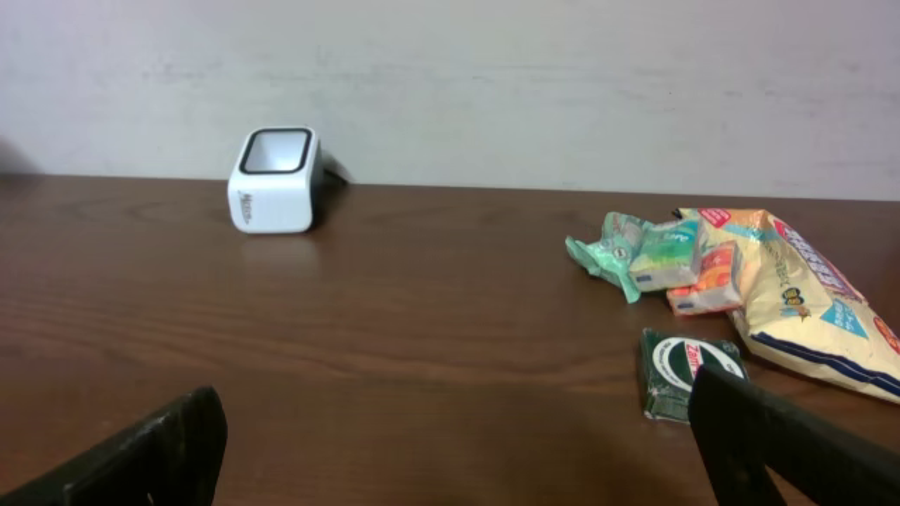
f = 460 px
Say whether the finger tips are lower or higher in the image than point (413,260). The finger tips are lower in the image.
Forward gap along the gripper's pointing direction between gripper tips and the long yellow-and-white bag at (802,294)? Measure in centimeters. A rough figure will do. Roughly 21 centimeters ahead of the tips.
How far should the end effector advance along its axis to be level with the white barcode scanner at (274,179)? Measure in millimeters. Estimated 395 millimeters.
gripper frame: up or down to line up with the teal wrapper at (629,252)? It's down.
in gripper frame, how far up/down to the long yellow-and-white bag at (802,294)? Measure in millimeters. Go 91 millimeters down.
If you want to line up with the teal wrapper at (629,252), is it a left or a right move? Right for the teal wrapper at (629,252).
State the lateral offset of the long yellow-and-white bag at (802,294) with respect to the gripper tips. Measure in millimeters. Estimate: 253 millimeters right.
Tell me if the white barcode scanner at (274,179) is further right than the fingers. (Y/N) N.
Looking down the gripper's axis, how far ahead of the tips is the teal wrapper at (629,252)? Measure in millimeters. 309 millimeters ahead.
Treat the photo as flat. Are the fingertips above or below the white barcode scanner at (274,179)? The fingertips appear below the white barcode scanner at (274,179) in the photo.
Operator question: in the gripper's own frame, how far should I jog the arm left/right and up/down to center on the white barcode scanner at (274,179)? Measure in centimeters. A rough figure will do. Shift 18 centimeters left and 6 centimeters down.
